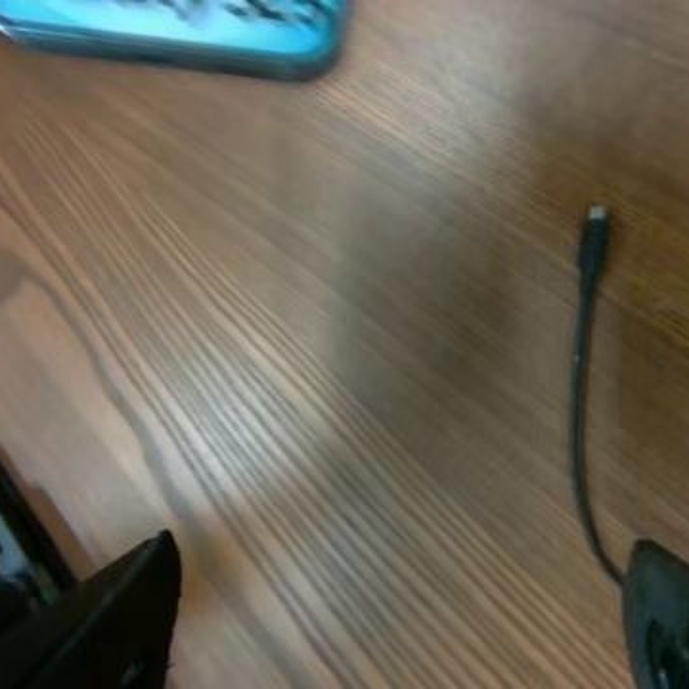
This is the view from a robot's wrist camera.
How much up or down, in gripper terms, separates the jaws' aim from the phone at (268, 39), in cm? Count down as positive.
-7.5

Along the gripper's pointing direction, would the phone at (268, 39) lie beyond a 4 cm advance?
yes

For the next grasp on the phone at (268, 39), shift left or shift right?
left

